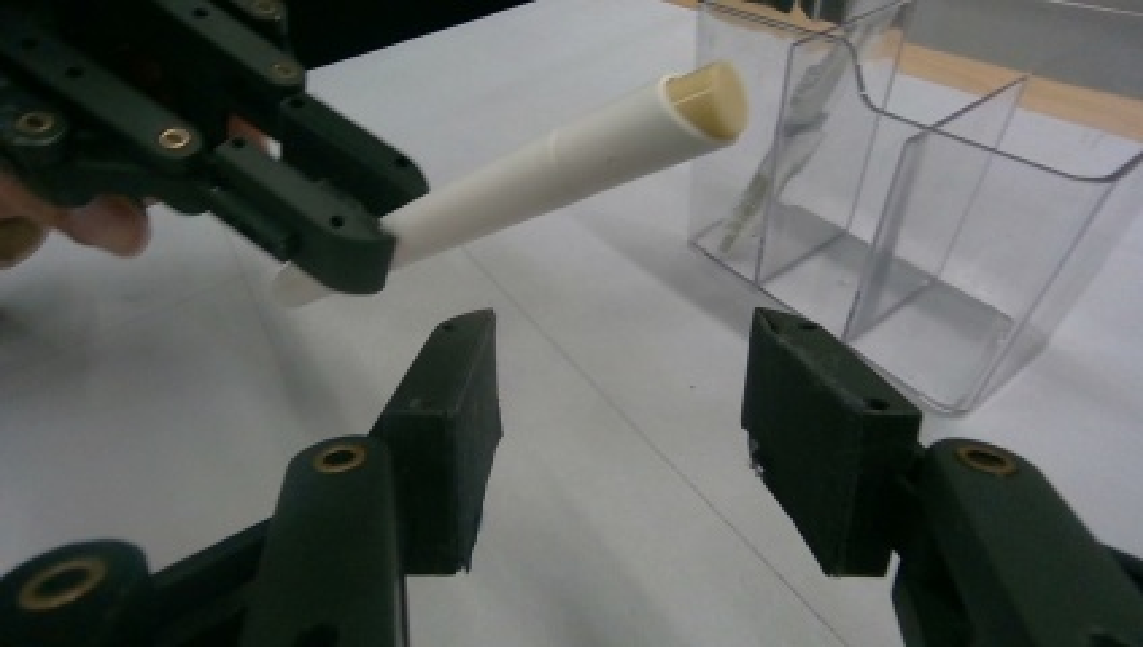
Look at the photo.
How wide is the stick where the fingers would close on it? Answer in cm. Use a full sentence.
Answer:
The span of the stick from edge to edge is 1.2 cm.
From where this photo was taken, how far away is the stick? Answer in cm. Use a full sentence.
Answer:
The z-distance from the camera to the stick is 10.4 cm.
